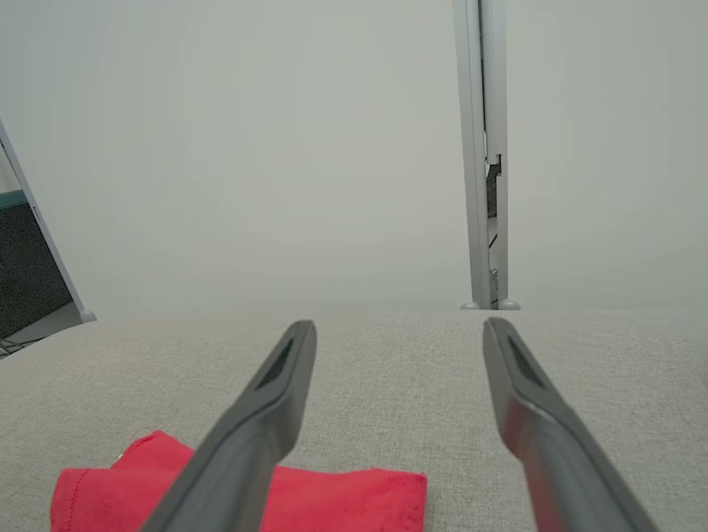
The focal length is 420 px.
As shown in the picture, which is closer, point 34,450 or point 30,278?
point 34,450

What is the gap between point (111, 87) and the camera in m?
0.848

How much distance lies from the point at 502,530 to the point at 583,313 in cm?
29.0

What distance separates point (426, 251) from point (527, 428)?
69.5 centimetres

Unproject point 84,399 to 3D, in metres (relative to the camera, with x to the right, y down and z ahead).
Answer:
(-0.256, 0.128, 0.410)

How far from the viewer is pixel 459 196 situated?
2.315 ft

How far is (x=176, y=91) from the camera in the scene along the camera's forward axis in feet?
2.652

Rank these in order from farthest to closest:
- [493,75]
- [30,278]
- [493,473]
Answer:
[30,278]
[493,75]
[493,473]

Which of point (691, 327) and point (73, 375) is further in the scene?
point (73, 375)

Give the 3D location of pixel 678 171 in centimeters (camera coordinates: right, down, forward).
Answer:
(48.6, -14.3, 58.2)

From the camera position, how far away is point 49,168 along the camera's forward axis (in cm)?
97.5

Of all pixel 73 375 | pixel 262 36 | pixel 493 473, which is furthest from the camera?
pixel 262 36

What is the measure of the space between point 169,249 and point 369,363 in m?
0.719

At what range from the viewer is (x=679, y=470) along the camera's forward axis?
0.694 feet

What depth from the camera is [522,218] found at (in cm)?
69.0

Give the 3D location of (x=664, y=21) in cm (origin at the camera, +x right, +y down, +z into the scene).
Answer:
(41.8, -33.1, 53.2)

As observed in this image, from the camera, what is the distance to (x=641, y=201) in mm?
613

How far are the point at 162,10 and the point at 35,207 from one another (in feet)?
1.887

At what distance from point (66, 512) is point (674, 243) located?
79.1 cm

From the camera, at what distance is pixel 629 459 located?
0.226m

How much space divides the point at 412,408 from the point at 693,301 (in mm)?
617

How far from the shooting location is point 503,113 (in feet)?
2.114

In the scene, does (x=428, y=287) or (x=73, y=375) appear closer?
(x=73, y=375)
